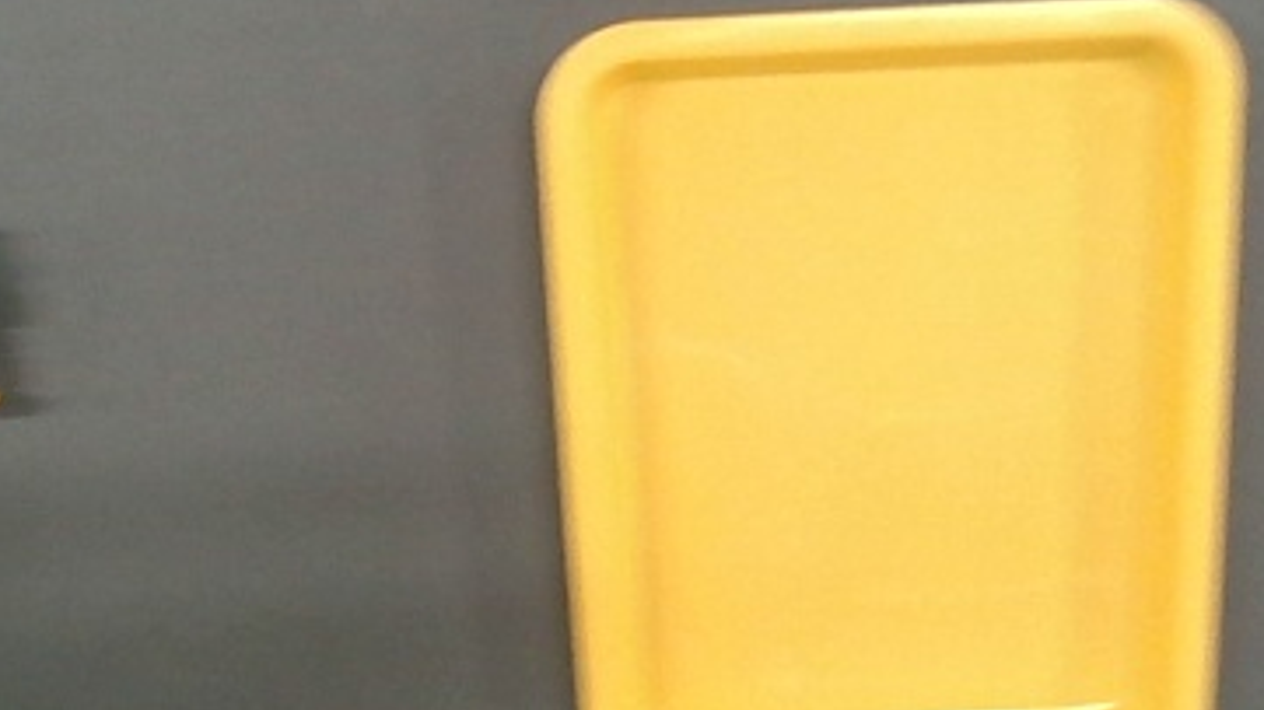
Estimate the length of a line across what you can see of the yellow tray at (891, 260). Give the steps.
True span ≈ 26.8 cm
Opposite edges: (560, 422), (1228, 389)
Span in pixels = √((1228 − 560)² + (422 − 389)²) = 669 px
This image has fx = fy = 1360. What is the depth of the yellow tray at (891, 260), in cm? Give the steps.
Depth = focal length × true span ÷ span in pixels = 1360 × 26.8 ÷ 669 = 54.5 cm
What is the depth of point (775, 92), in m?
0.54
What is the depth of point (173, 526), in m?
0.59
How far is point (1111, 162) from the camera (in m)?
0.54
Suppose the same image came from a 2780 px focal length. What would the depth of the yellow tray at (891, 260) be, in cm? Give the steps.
Depth = focal length × true span ÷ span in pixels = 2780 × 26.8 ÷ 669 = 111.4 cm
